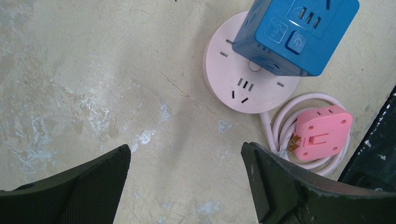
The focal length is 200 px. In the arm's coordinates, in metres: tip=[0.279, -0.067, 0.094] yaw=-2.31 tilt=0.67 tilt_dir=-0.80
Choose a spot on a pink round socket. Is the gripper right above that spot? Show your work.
Pink round socket: at (243, 89)
Where the gripper would land: (189, 122)
Error right in the image ≈ 0.053 m
Error up in the image ≈ 0.039 m
Image right, in the arm's axes = (cos(yaw), sin(yaw)) = (cos(-2.31), sin(-2.31)) = (-0.674, -0.739)
Image up, in the arm's axes = (-sin(yaw), cos(yaw)) = (0.739, -0.674)
Move = error right · image right + error up · image up = 0.053 · (-0.674, -0.739) + 0.039 · (0.739, -0.674) = (-0.007, -0.065) m
Target = tip + move = (0.279, -0.067) + (-0.007, -0.065) = (0.272, -0.132) m
Length of the move = √((-0.007)² + (-0.065)²) = 0.065 m
Lined up (within 0.02 m)? 0.065 ≥ 0.02, so no
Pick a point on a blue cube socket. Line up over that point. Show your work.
Blue cube socket: at (295, 32)
Where the gripper would land: (189, 122)
Error right in the image ≈ 0.070 m
Error up in the image ≈ 0.080 m
Image right, in the arm's axes = (cos(yaw), sin(yaw)) = (cos(-2.31), sin(-2.31)) = (-0.674, -0.739)
Image up, in the arm's axes = (-sin(yaw), cos(yaw)) = (0.739, -0.674)
Move = error right · image right + error up · image up = 0.070 · (-0.674, -0.739) + 0.080 · (0.739, -0.674) = (0.012, -0.106) m
Target = tip + move = (0.279, -0.067) + (0.012, -0.106) = (0.291, -0.173) m
Length of the move = √(0.012² + (-0.106)²) = 0.107 m
Already lined up (within 0.02 m)? 0.107 ≥ 0.02, so no
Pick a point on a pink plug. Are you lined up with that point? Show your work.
Pink plug: at (323, 133)
Where the gripper would land: (189, 122)
Error right in the image ≈ 0.147 m
Error up in the image ≈ -0.008 m
Image right, in the arm's axes = (cos(yaw), sin(yaw)) = (cos(-2.31), sin(-2.31)) = (-0.674, -0.739)
Image up, in the arm's axes = (-sin(yaw), cos(yaw)) = (0.739, -0.674)
Move = error right · image right + error up · image up = 0.147 · (-0.674, -0.739) + (-0.008) · (0.739, -0.674) = (-0.105, -0.103) m
Target = tip + move = (0.279, -0.067) + (-0.105, -0.103) = (0.174, -0.170) m
Length of the move = √((-0.105)² + (-0.103)²) = 0.147 m
Lined up (within 0.02 m)? 0.147 ≥ 0.02, so no
